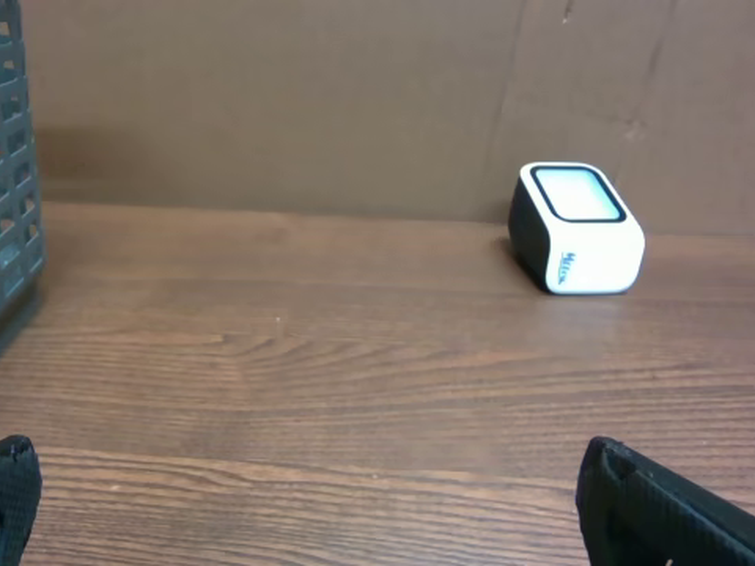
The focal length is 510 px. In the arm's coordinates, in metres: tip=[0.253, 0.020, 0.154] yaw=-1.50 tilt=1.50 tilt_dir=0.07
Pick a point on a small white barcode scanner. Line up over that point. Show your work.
Small white barcode scanner: pixel (578, 242)
Going straight down, the gripper lands: below the image
Error right in the image ~ 0.246 m
Error up in the image ~ 0.340 m
Image right, in the arm's axes = (cos(yaw), sin(yaw)) = (cos(-1.50), sin(-1.50)) = (0.071, -0.997)
Image up, in the arm's axes = (-sin(yaw), cos(yaw)) = (0.997, 0.071)
Move = error right * image right + error up * image up = 0.246 * (0.071, -0.997) + 0.340 * (0.997, 0.071) = (0.356, -0.221) m
Target = tip + move = (0.253, 0.020) + (0.356, -0.221) = (0.609, -0.201) m
Distance to move = sqrt(0.356**2 + (-0.221)**2) = 0.419 m
Lined up to begin with (within 0.02 m)? 0.419 >= 0.02, so no
